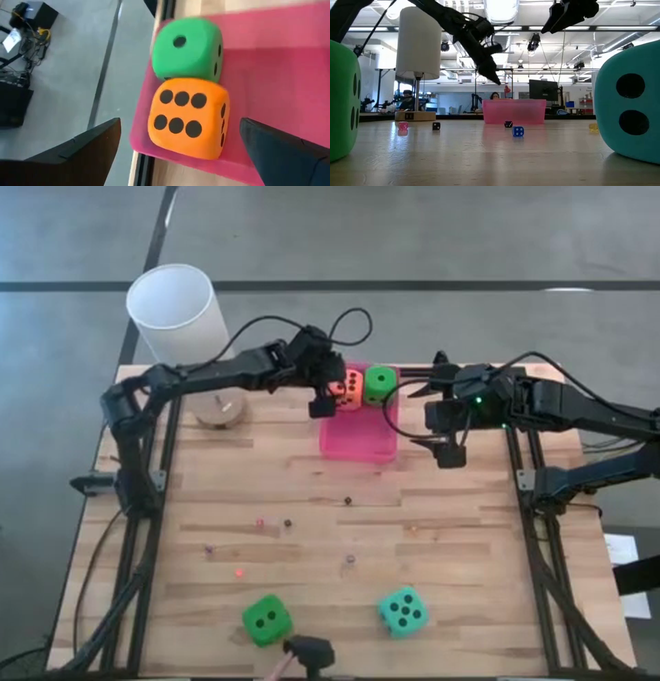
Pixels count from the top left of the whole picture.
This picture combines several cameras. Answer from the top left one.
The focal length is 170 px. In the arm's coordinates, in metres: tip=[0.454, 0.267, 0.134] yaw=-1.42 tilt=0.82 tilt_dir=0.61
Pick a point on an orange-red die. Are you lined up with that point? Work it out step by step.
Orange-red die: pixel (188, 116)
Going straight down, the gripper lands at: (204, 134)
Offset right in the picture ≈ -0.014 m
Offset up in the picture ≈ 0.019 m
Picture right, in the arm's axes = (cos(yaw), sin(yaw)) = (cos(-1.42), sin(-1.42)) = (0.150, -0.989)
Picture up, in the arm's axes = (-sin(yaw), cos(yaw)) = (0.989, 0.150)
Move = offset right * picture right + offset up * picture up = -0.014 * (0.150, -0.989) + 0.019 * (0.989, 0.150) = (0.017, 0.017) m
New position = tip + move = (0.454, 0.267) + (0.017, 0.017) = (0.471, 0.284) m
Length of the move = sqrt(0.017^2 + 0.017^2) = 0.024 m
Lined up (within 0.02 m)? 0.024 >= 0.02, so no
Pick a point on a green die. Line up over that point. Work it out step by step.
Green die: pixel (188, 49)
Going straight down, the gripper lands at: (204, 134)
Offset right in the picture ≈ -0.009 m
Offset up in the picture ≈ 0.098 m
Picture right, in the arm's axes = (cos(yaw), sin(yaw)) = (cos(-1.42), sin(-1.42)) = (0.150, -0.989)
Picture up, in the arm's axes = (-sin(yaw), cos(yaw)) = (0.989, 0.150)
Move = offset right * picture right + offset up * picture up = -0.009 * (0.150, -0.989) + 0.098 * (0.989, 0.150) = (0.096, 0.024) m
New position = tip + move = (0.454, 0.267) + (0.096, 0.024) = (0.550, 0.291) m
Length of the move = sqrt(0.096^2 + 0.024^2) = 0.099 m
Lined up before moving (within 0.02 m)? 0.099 >= 0.02, so no
